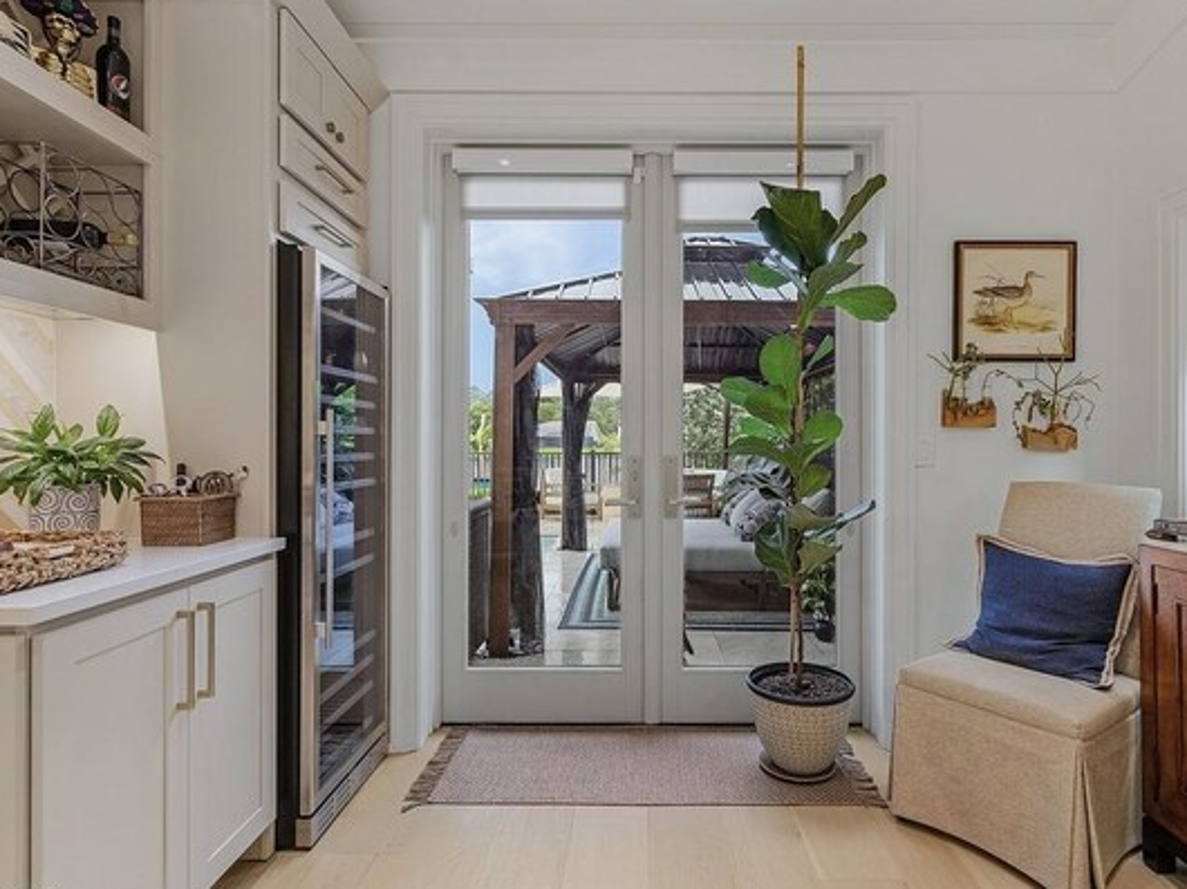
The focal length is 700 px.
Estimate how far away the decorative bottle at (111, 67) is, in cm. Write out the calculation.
Endpoints: (110, 14), (116, 114)
True span: about 27.8 cm
Apparent span = sqrt((116 - 110)^2 + (114 - 14)^2) = 100 px
Depth = focal length * true span / apparent span = 700 * 27.8 / 100 = 194.6 cm
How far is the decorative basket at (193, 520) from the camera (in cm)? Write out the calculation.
Endpoints: (139, 521), (236, 519)
True span: about 26.1 cm
Apparent span = sqrt((236 - 139)^2 + (521 - 519)^2) = 97 px
Depth = focal length * true span / apparent span = 700 * 26.1 / 97 = 188.4 cm
